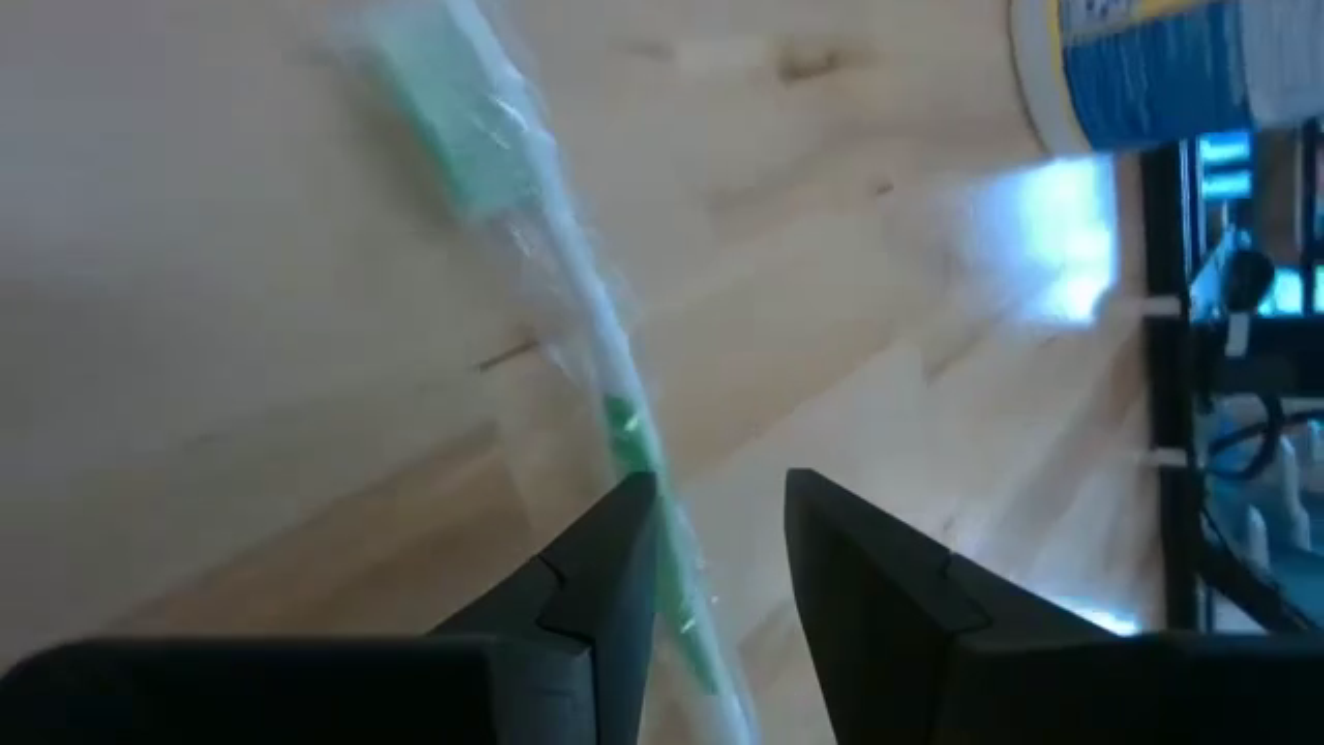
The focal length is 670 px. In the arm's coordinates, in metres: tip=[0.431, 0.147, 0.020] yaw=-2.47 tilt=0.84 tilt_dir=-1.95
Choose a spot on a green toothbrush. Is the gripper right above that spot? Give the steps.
Green toothbrush: pixel (507, 189)
Spot straight below the gripper: (618, 481)
Offset right in the image ≈ -0.026 m
Offset up in the image ≈ 0.051 m
Image right, in the arm's axes = (cos(yaw), sin(yaw)) = (cos(-2.47), sin(-2.47)) = (-0.783, -0.622)
Image up, in the arm's axes = (-sin(yaw), cos(yaw)) = (0.622, -0.783)
Move = offset right * image right + offset up * image up = -0.026 * (-0.783, -0.622) + 0.051 * (0.622, -0.783) = (0.052, -0.024) m
Target = tip + move = (0.431, 0.147) + (0.052, -0.024) = (0.483, 0.123) m
Length of the move = sqrt(0.052^2 + (-0.024)^2) = 0.057 m
Lined up (within 0.02 m)? 0.057 >= 0.02, so no
